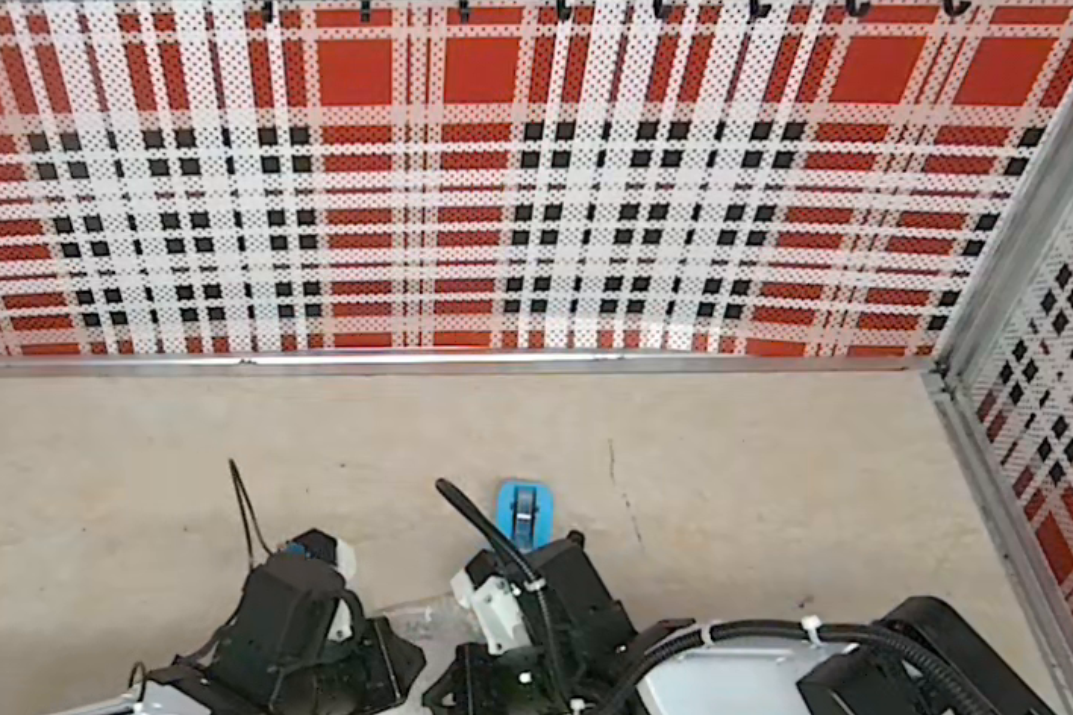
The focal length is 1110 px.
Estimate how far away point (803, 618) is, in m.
0.59
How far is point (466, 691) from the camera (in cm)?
86.0
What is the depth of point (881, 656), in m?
0.57
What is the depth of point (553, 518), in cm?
107.5
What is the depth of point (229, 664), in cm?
73.1
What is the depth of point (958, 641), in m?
0.56
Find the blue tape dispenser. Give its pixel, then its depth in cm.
(525, 512), 104.6 cm
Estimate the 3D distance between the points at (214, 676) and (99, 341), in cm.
64.2
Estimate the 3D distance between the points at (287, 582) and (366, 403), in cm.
51.1
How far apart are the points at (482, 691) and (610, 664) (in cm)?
15.4
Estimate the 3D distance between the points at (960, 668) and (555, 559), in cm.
29.9
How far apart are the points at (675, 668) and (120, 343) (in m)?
0.81
